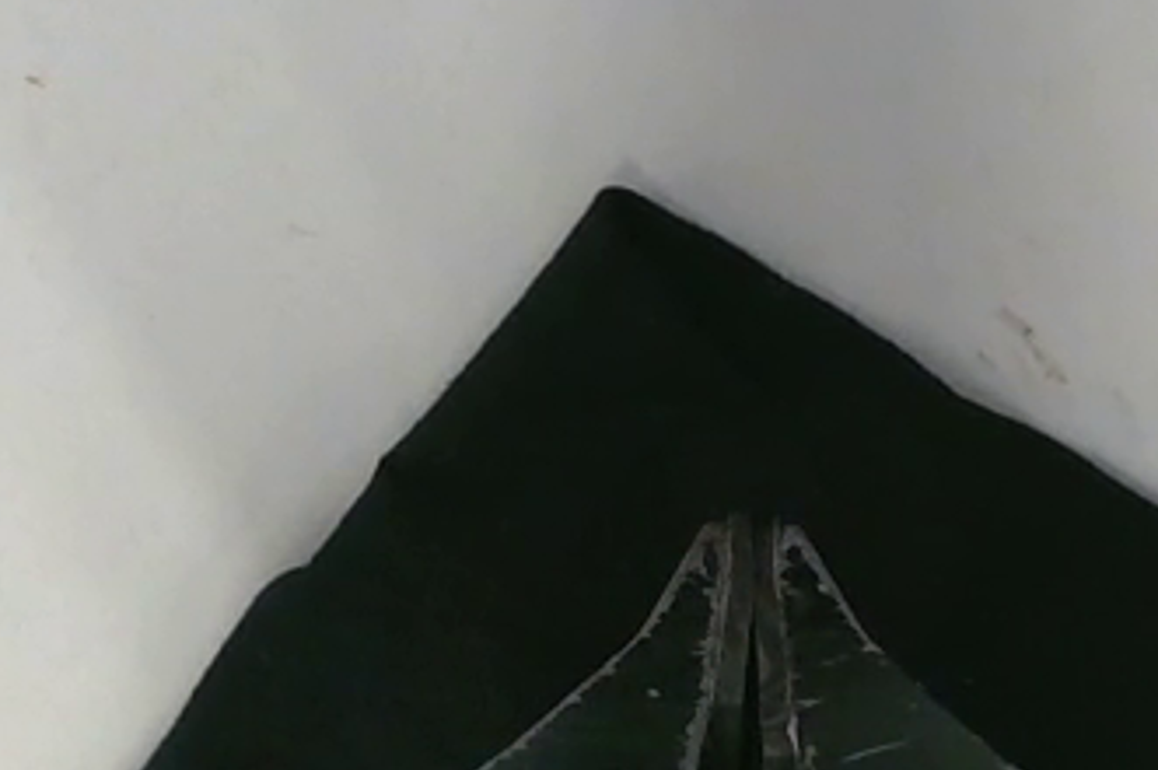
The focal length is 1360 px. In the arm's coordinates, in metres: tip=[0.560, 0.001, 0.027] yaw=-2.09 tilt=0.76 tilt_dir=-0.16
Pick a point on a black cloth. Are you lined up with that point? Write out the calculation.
Black cloth: at (666, 386)
Going straight down, the gripper lands at: (768, 535)
Offset right in the image ≈ -0.012 m
Offset up in the image ≈ 0.016 m
Image right, in the arm's axes = (cos(yaw), sin(yaw)) = (cos(-2.09), sin(-2.09)) = (-0.496, -0.868)
Image up, in the arm's axes = (-sin(yaw), cos(yaw)) = (0.868, -0.496)
Move = offset right * image right + offset up * image up = -0.012 * (-0.496, -0.868) + 0.016 * (0.868, -0.496) = (0.020, 0.002) m
Goal = tip + move = (0.560, 0.001) + (0.020, 0.002) = (0.580, 0.003) m
Distance to move = sqrt(0.020^2 + 0.002^2) = 0.02010 m
Lined up (within 0.02 m)? 0.02010 >= 0.02, so no
